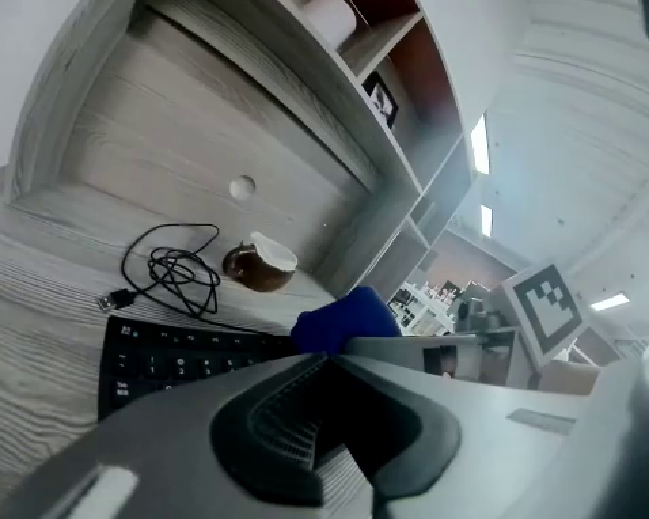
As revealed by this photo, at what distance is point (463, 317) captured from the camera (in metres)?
0.169

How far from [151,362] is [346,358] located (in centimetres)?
12.4

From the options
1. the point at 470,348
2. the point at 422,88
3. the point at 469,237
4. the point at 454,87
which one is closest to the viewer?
the point at 470,348

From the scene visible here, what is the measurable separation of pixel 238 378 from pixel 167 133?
0.364 meters

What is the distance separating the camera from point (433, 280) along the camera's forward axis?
5170 millimetres

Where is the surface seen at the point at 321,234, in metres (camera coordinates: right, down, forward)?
(-0.009, -0.068, 0.543)

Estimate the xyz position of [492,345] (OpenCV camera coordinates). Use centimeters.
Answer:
(12.1, 6.3, 11.7)

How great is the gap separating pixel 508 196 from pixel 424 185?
3.668 meters

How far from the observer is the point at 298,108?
31.4 centimetres

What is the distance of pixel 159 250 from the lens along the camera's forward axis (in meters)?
0.222

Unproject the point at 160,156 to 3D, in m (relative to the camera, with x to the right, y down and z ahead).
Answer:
(-0.264, -0.164, 0.255)

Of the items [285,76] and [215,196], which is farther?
[215,196]

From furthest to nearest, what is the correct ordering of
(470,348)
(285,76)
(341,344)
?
(285,76) > (341,344) > (470,348)

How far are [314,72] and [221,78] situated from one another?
14.7 cm

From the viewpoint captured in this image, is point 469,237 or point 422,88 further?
point 469,237

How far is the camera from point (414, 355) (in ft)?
0.428

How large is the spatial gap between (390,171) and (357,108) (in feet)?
0.669

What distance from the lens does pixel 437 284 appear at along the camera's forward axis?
5.097 m

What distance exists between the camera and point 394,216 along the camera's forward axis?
487mm

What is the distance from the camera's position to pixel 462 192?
61.7cm

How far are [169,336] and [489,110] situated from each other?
3027mm

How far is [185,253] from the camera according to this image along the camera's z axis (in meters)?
0.248

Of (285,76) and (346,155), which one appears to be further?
(346,155)
